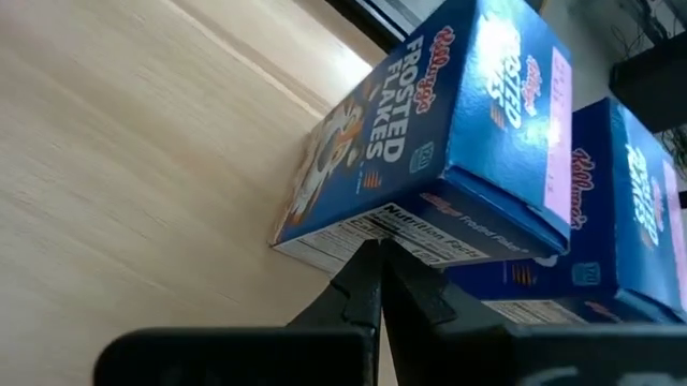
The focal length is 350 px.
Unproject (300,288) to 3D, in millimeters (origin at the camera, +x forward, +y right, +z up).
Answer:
(173, -26, -47)

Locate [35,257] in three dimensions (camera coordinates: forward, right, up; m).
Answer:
(0.127, -0.116, -0.023)

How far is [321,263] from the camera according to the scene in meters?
0.17

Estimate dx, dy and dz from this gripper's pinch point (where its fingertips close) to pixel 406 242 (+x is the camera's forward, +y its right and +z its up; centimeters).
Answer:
(0.0, 0.6, 0.3)

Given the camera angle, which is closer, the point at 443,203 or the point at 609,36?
the point at 443,203

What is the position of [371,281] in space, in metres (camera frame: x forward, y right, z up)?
(0.075, 0.004, -0.019)

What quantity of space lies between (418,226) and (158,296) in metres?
0.11

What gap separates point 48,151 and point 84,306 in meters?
0.06

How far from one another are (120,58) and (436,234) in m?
0.16

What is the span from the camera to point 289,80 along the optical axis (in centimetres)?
24.7

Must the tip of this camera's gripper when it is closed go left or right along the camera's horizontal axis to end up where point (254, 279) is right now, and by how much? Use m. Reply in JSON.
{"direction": "left", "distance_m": 0.057}

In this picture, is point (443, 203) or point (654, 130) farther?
point (654, 130)

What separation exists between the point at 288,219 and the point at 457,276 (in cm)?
7.7

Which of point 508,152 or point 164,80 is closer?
point 508,152

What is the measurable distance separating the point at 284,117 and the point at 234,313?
10.7 centimetres

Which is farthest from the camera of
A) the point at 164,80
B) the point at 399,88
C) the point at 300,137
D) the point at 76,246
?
the point at 300,137

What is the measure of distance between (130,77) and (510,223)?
170 millimetres

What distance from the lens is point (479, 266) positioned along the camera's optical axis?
0.423ft

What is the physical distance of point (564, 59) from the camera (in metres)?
0.11

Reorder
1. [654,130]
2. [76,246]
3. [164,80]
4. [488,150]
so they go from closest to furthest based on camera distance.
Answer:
[488,150] → [76,246] → [164,80] → [654,130]

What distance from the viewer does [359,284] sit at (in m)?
0.07

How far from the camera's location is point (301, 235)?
135 mm

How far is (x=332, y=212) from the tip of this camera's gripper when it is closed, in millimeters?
22

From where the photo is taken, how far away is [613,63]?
103.68 inches

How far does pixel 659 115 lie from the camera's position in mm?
2518

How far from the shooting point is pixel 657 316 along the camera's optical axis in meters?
0.10

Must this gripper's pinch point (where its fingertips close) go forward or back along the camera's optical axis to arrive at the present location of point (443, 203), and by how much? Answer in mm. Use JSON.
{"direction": "back", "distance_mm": 28}
